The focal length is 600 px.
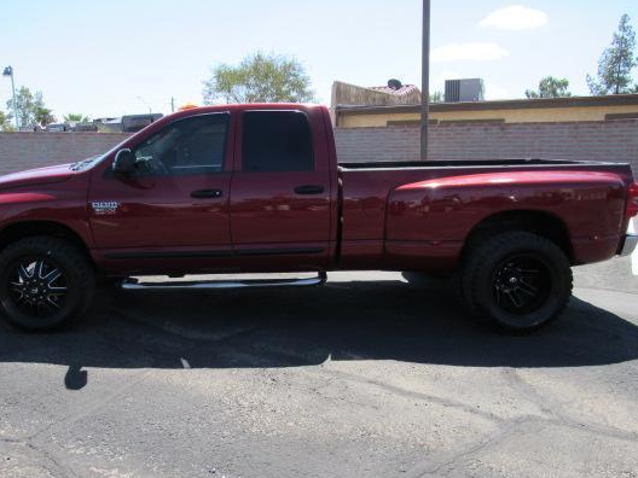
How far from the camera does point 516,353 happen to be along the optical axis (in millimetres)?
4828

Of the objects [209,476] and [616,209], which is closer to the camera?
[209,476]

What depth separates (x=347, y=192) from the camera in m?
5.12

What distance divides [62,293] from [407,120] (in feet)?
69.6

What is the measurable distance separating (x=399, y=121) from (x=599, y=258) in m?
20.2

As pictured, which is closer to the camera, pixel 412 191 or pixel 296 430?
pixel 296 430

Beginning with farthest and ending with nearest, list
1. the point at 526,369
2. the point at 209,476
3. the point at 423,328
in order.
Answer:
1. the point at 423,328
2. the point at 526,369
3. the point at 209,476

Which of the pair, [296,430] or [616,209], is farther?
[616,209]

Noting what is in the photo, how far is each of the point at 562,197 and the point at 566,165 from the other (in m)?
0.53

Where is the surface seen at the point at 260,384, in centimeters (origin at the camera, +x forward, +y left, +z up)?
(417, 41, -101)

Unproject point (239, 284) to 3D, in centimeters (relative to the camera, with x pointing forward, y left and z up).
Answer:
(512, 68, -39)

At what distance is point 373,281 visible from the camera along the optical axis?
712 cm

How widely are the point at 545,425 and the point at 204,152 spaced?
11.1 feet

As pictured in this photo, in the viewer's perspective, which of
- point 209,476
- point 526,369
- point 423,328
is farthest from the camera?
point 423,328

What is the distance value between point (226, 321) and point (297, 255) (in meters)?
0.95

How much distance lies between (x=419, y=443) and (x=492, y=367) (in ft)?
4.42

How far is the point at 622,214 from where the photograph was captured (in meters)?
5.29

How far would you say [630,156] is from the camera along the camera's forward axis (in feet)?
51.8

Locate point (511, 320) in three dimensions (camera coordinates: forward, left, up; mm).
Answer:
(5209, -1646, -698)

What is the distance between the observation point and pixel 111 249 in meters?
5.13

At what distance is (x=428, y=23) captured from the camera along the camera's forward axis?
12.4 m

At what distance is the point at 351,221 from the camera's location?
5.16m

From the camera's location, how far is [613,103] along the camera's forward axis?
21409 millimetres
